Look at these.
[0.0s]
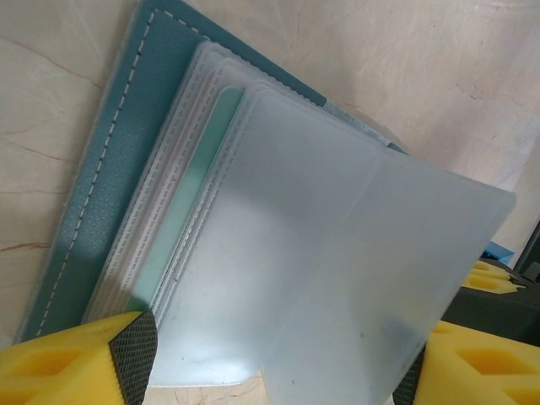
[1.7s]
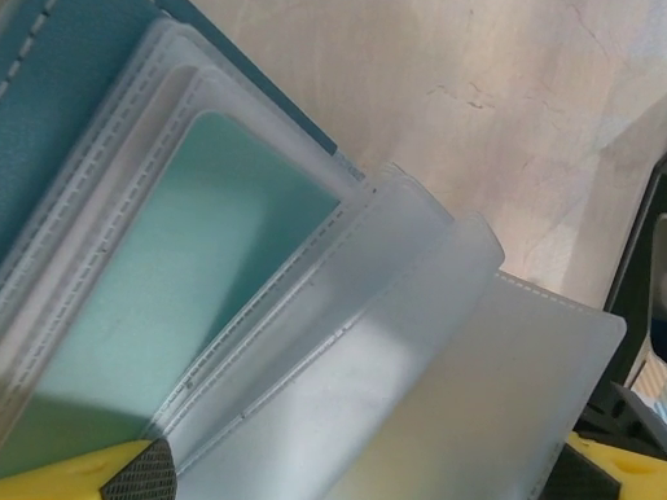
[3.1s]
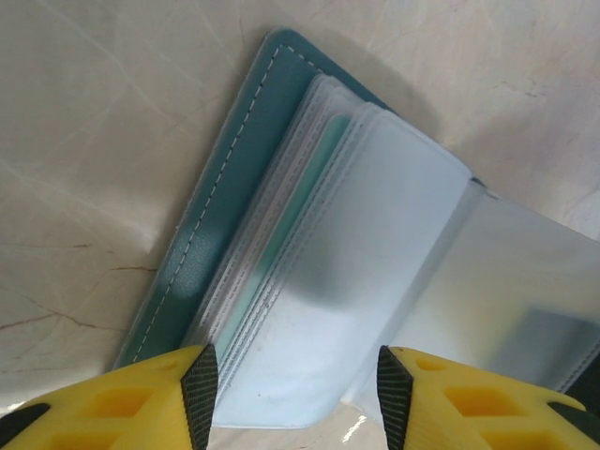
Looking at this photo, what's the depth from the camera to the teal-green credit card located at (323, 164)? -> 9.0 cm
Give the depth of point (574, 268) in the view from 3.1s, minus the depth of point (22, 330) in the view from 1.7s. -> 3.9 cm
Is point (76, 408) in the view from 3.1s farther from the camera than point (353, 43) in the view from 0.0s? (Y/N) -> N
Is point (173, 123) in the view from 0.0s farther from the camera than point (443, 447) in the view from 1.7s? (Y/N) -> N
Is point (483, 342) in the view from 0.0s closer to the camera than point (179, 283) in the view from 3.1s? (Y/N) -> Y
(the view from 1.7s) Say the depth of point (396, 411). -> 10.6 cm
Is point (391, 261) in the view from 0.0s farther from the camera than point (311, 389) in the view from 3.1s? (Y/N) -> N
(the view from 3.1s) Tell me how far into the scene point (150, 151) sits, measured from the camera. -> 7.6 cm
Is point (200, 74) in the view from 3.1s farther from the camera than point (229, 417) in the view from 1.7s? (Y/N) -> N
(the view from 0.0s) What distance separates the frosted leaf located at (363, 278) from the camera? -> 9.5 cm
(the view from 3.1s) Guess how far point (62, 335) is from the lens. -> 8.3 cm
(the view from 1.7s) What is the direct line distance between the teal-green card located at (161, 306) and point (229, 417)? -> 2.8 cm
